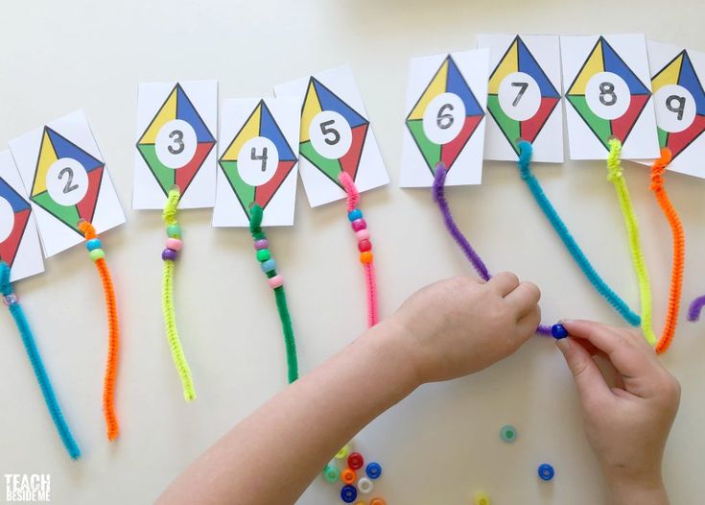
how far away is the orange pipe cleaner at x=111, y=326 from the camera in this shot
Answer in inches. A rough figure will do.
19 in

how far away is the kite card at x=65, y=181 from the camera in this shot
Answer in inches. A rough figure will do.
19 in

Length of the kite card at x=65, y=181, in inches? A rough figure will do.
3 in

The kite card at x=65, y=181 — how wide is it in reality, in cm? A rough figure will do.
5 cm

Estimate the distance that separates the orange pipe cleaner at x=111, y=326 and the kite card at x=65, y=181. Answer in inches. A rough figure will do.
4 in

